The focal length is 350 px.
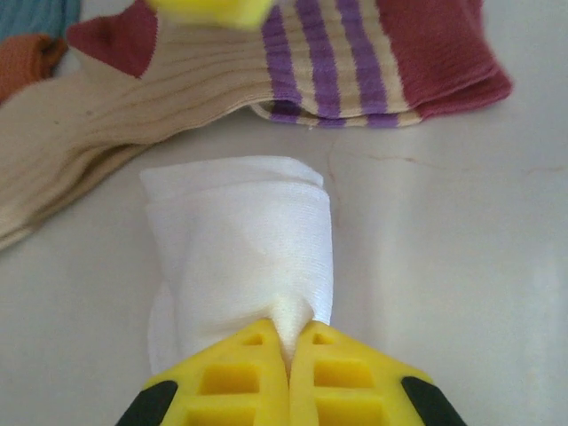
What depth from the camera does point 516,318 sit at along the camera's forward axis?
0.12 m

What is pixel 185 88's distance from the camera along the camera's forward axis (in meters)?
0.16

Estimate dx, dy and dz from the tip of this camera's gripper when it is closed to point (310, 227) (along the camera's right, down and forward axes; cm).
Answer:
(0.6, -3.1, 0.4)

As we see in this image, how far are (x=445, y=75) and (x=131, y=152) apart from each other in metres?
0.14

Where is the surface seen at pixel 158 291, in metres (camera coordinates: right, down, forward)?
(-0.050, 0.031, 0.137)

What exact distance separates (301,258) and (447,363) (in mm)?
67

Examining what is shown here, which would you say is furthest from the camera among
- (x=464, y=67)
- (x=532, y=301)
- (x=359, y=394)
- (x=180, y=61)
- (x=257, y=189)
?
(x=180, y=61)

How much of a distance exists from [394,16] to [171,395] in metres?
0.18

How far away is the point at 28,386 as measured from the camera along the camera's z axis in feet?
0.42

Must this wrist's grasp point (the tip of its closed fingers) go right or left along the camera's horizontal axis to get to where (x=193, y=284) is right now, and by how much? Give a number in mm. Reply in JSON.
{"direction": "left", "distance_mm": 27}

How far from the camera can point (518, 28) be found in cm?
17.1

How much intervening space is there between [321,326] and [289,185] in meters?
0.04

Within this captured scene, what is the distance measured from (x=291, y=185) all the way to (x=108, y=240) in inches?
3.72

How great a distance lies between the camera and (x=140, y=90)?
164 mm

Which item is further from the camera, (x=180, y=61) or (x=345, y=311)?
(x=180, y=61)

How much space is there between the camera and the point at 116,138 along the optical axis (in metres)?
0.15

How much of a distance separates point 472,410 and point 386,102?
0.391ft

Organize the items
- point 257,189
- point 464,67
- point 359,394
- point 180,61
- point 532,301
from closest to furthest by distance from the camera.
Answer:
point 359,394, point 257,189, point 532,301, point 464,67, point 180,61

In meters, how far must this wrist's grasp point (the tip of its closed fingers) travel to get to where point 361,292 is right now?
0.04

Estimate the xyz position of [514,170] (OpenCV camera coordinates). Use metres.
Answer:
(0.094, -0.017, 0.141)

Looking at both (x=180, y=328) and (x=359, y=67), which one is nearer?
(x=180, y=328)

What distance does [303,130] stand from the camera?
16.1cm

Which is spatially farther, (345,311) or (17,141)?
(17,141)

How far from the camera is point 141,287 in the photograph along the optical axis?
0.456ft

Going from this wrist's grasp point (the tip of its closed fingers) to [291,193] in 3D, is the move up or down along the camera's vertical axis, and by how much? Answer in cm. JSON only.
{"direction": "up", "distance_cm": 4.0}

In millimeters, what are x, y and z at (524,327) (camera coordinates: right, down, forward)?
(81, 39, 117)

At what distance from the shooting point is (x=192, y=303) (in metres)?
0.10
